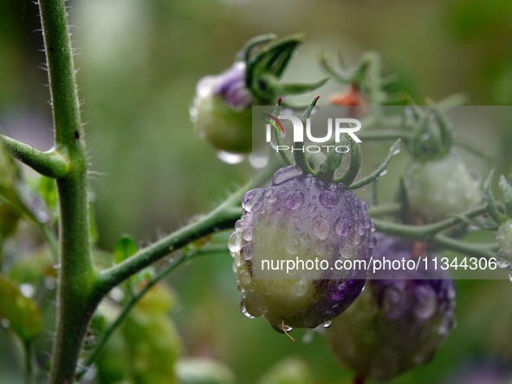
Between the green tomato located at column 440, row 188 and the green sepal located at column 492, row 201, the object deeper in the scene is the green tomato.
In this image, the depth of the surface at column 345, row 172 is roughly 21 centimetres.
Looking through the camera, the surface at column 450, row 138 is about 26 centimetres away.
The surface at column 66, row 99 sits 22 centimetres from the camera.
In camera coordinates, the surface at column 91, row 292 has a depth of 23 centimetres.
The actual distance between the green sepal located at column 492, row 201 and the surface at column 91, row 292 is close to 10 centimetres.
